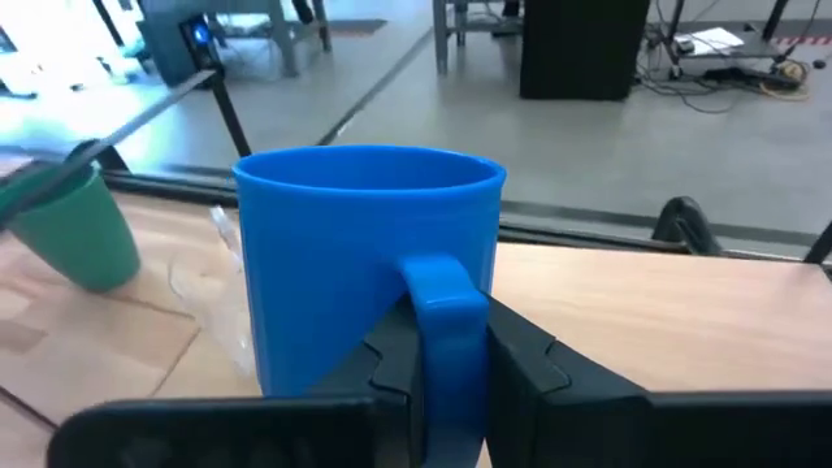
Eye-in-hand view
Q: Which is horizontally closer to the right edge of the image, the bright blue mug at 371,260 or the dark green cup at 78,228?
A: The bright blue mug
Q: If the camera faces along -z, as in OpenGL, which would have the larger z coordinate, the dark green cup at 78,228 or the bright blue mug at 371,260?
A: The bright blue mug
Q: Does reaching the dark green cup at 78,228 with the camera take a longer move than reaching the bright blue mug at 371,260?
A: Yes
Q: Suppose a light puff of air blows the dark green cup at 78,228 slightly toward the camera's left. Do the dark green cup at 78,228 and the bright blue mug at 371,260 end up closer together or further apart?
A: Further apart
